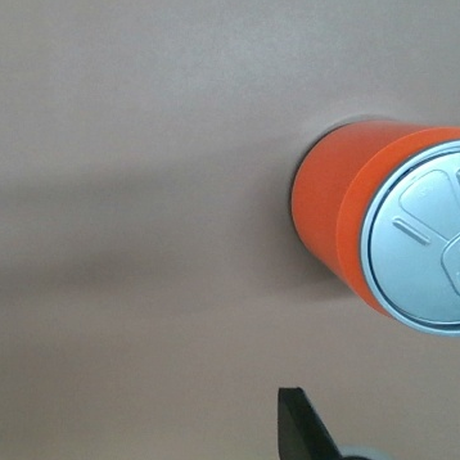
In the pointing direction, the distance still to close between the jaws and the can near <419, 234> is 23.6 centimetres.
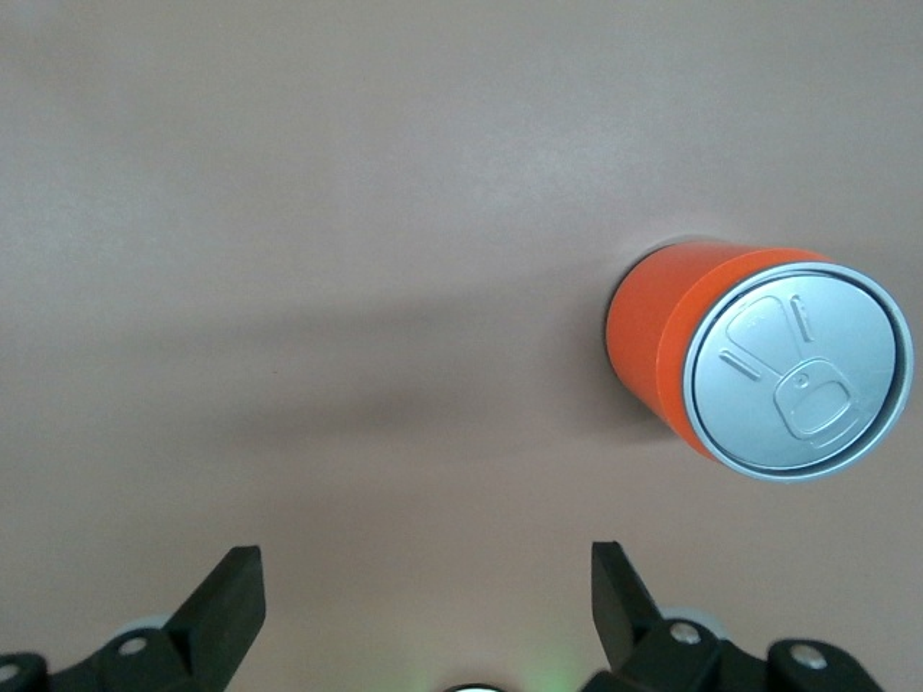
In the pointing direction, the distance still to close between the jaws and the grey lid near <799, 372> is 23.4 centimetres.
